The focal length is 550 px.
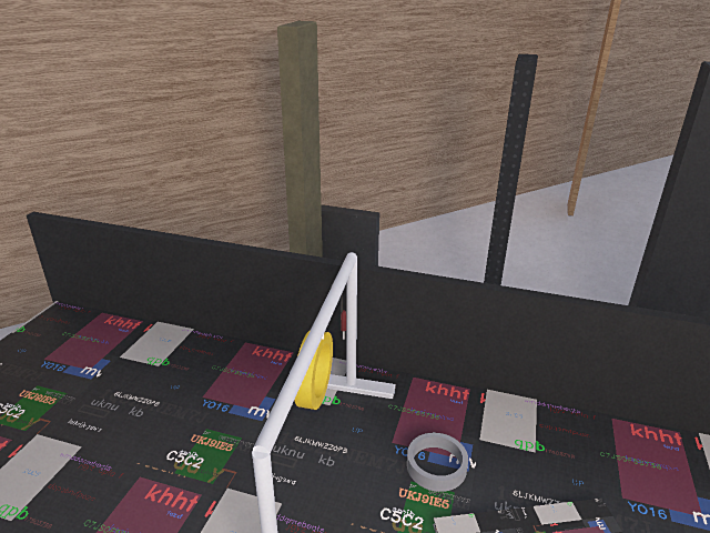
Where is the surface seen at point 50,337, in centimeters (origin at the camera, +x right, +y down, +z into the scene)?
(-62.9, 14.6, 114.2)

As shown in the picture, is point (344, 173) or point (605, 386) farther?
point (344, 173)

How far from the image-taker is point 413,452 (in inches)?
33.89

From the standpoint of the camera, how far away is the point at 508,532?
29.57 inches

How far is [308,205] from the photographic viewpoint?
2.031m

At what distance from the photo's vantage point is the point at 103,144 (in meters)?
2.181

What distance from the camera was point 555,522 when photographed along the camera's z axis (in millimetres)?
765

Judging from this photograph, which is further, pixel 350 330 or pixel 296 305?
pixel 296 305

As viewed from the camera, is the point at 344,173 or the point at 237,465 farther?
the point at 344,173

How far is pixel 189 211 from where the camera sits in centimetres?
248.4

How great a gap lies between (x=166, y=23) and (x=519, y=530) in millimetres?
2093

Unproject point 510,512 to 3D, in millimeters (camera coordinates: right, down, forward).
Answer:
(219, 346, 778)

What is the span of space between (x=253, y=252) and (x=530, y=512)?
2.050ft

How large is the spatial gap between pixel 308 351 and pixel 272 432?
0.431 ft

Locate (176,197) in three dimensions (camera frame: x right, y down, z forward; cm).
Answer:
(-78.1, -30.4, 242.6)

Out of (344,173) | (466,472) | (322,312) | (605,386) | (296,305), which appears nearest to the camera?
(322,312)

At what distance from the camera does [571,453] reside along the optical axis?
888 mm

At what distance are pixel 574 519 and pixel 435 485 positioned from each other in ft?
0.637

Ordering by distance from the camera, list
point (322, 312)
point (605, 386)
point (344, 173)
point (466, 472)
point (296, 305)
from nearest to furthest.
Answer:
point (322, 312) → point (466, 472) → point (605, 386) → point (296, 305) → point (344, 173)

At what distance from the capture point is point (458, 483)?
82.8cm

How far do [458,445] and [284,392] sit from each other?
38.8 cm

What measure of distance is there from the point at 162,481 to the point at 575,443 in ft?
2.153

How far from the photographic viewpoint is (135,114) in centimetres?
219.4
